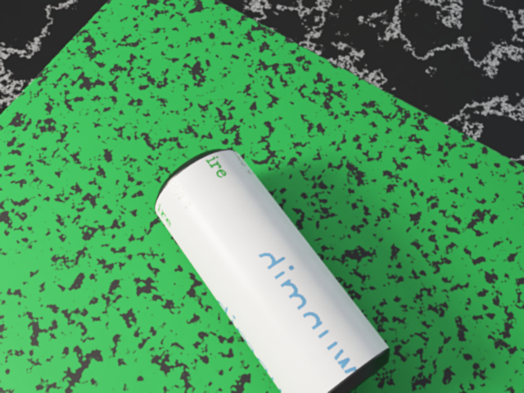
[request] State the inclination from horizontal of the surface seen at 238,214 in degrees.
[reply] Roughly 4 degrees.
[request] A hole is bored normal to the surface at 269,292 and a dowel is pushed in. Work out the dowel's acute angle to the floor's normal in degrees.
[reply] Roughly 19 degrees.
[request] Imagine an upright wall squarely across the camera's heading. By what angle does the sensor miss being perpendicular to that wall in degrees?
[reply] Roughly 24 degrees.
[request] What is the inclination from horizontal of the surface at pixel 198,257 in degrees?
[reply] Roughly 65 degrees.
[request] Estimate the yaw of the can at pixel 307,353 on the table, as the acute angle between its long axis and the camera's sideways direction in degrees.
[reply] Roughly 55 degrees.
